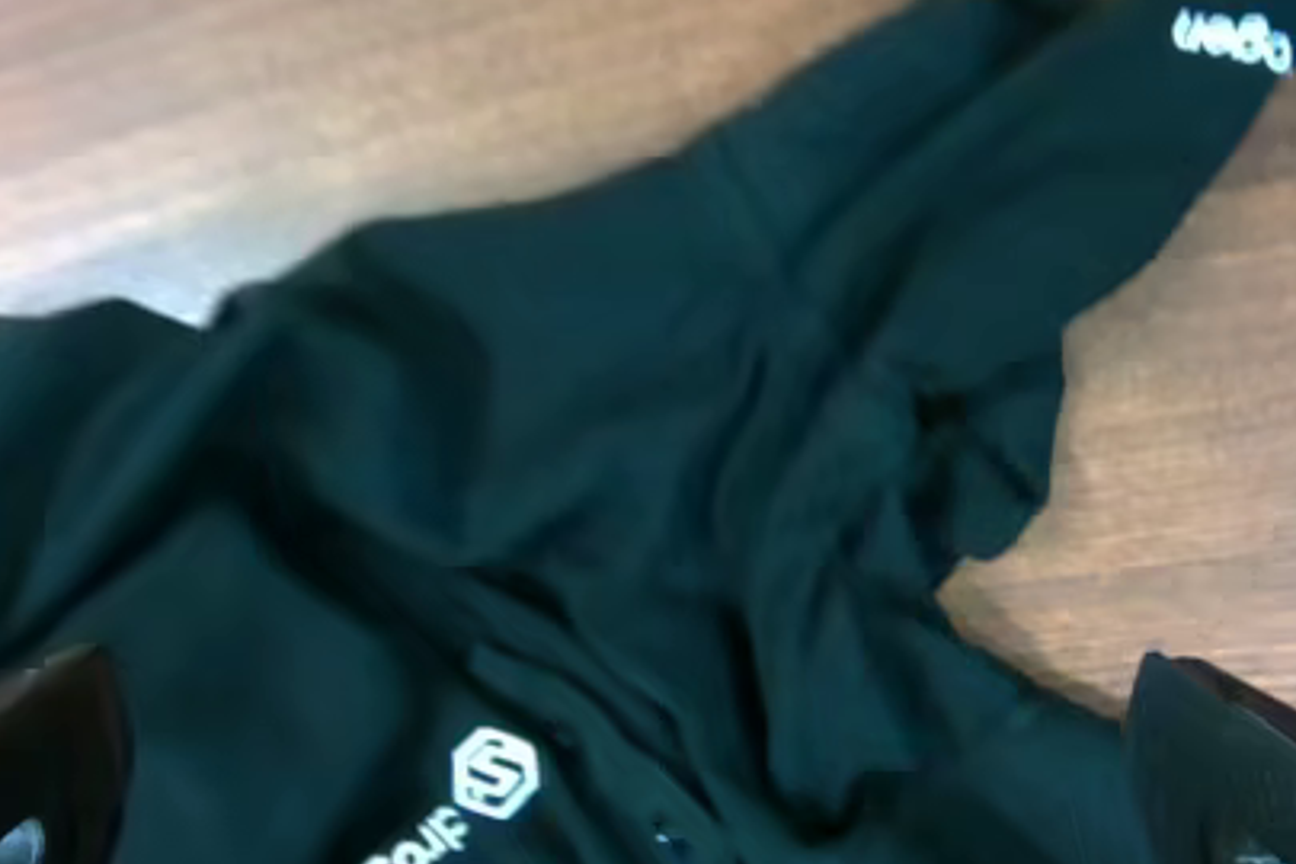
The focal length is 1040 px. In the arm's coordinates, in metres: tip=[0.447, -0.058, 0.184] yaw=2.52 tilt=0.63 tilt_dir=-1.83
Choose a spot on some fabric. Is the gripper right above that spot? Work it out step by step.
Fabric: pixel (500, 529)
Spot straight below the gripper: (825, 561)
Offset right in the picture: about -0.091 m
Offset up in the picture: about 0.005 m
Picture right, in the arm's axes = (cos(yaw), sin(yaw)) = (cos(2.52), sin(2.52)) = (-0.813, 0.582)
Picture up, in the arm's axes = (-sin(yaw), cos(yaw)) = (-0.582, -0.813)
Move = offset right * picture right + offset up * picture up = -0.091 * (-0.813, 0.582) + 0.005 * (-0.582, -0.813) = (0.071, -0.057) m
New position = tip + move = (0.447, -0.058) + (0.071, -0.057) = (0.518, -0.115) m
Distance to move = sqrt(0.071^2 + (-0.057)^2) = 0.091 m
Lined up (within 0.02 m)? 0.091 >= 0.02, so no
